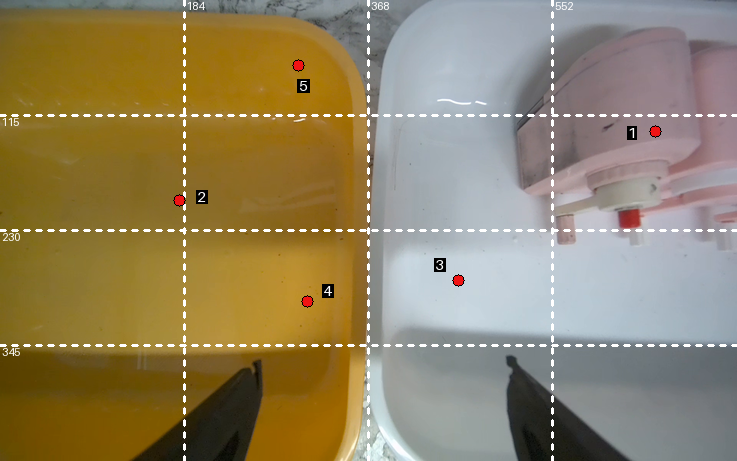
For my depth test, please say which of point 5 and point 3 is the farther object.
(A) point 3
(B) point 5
(A)
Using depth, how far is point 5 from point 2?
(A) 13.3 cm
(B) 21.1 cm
(A)
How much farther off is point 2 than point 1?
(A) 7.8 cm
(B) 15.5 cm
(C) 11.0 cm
(A)
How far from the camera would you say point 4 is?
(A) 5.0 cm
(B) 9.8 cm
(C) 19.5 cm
(C)
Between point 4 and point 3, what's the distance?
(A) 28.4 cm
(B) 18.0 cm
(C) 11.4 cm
(C)
